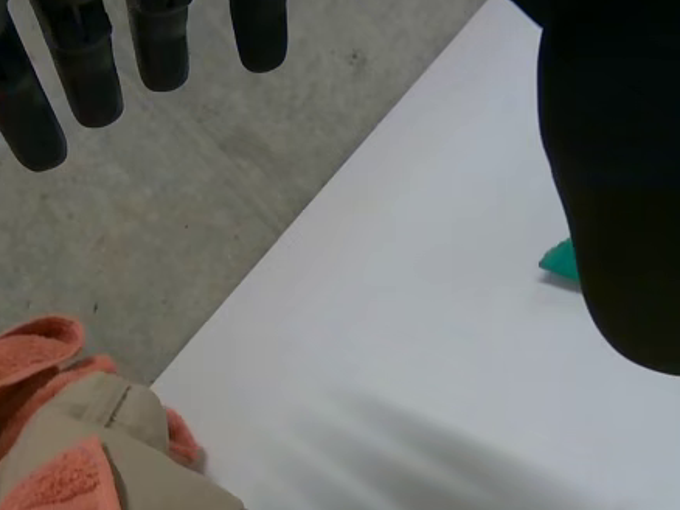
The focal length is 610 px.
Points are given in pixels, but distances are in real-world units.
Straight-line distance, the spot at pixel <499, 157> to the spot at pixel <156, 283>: 37.3 cm.
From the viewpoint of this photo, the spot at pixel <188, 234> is 66.0 cm away.
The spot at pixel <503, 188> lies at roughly 43.6 cm from the camera.
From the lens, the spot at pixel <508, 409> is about 28.5 cm away.
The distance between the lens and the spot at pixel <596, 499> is 22.6 cm.
